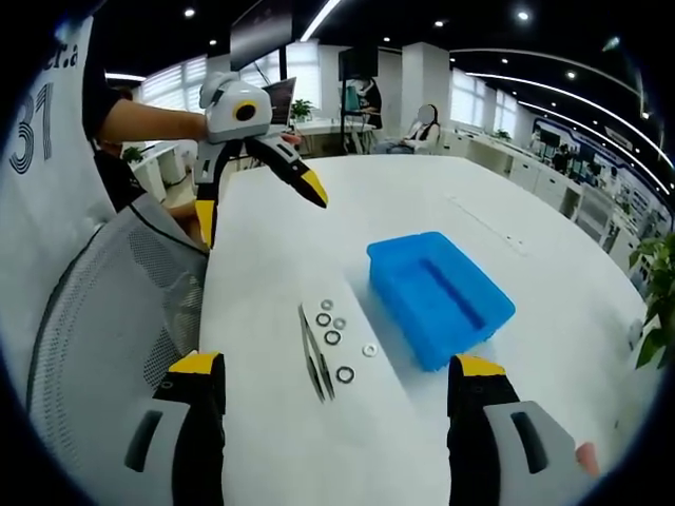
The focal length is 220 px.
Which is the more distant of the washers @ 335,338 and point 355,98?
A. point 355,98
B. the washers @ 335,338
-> A
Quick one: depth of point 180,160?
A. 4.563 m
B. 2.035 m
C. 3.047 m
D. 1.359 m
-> C
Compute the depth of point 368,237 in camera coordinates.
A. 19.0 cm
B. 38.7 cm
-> B
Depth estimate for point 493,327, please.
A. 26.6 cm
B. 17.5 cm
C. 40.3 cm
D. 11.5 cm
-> B
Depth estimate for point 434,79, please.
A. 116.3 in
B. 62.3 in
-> A
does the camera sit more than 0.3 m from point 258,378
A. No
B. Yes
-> A
